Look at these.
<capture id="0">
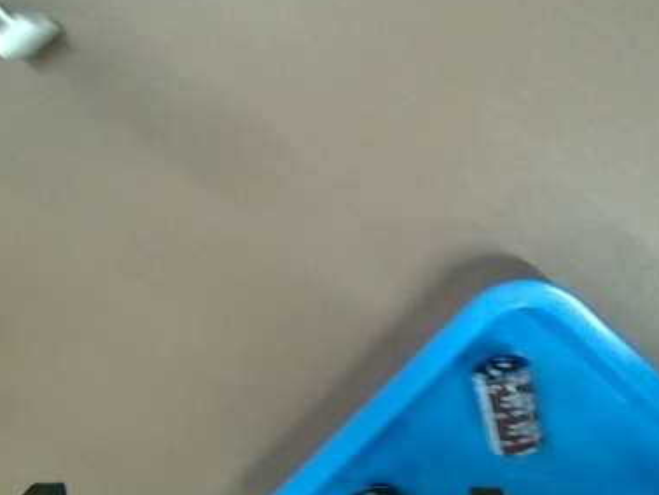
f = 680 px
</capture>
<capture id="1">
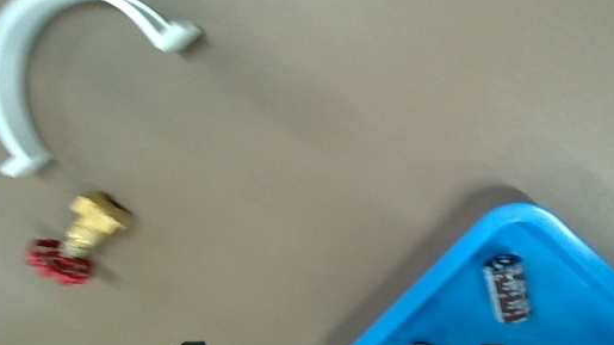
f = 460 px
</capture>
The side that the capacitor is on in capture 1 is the right.
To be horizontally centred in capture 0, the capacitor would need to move left.
